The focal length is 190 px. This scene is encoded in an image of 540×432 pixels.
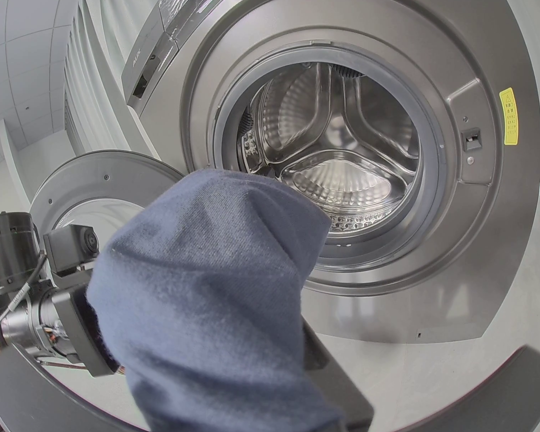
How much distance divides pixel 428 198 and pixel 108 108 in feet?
5.582

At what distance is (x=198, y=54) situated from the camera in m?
0.186

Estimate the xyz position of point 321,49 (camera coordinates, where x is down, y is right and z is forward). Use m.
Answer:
(-0.164, 0.052, 0.137)

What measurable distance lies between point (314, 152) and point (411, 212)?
1.125 ft

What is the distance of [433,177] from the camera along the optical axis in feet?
0.516

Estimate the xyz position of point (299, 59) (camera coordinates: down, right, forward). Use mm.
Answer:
(-162, 32, 152)

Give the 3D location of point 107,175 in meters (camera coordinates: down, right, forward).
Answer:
(-0.064, -0.277, 0.246)

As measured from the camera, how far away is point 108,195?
0.828ft

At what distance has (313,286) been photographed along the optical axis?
14.23 inches

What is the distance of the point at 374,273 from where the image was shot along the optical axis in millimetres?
271

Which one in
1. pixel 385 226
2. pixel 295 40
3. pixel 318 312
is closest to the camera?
pixel 295 40

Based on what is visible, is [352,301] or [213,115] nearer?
[213,115]

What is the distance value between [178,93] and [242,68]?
12.4 cm

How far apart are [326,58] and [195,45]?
0.176 meters

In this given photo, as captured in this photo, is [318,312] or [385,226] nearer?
[385,226]

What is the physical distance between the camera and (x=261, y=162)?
59.6cm

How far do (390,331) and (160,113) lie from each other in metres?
0.656

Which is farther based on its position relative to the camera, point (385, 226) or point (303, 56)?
point (385, 226)

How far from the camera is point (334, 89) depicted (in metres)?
0.380

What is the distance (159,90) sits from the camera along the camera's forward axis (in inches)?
9.86

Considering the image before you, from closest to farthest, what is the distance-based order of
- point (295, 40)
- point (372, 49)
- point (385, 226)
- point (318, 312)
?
1. point (372, 49)
2. point (295, 40)
3. point (385, 226)
4. point (318, 312)

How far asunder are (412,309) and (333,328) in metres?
0.224

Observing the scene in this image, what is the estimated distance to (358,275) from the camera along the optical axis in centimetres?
29.0
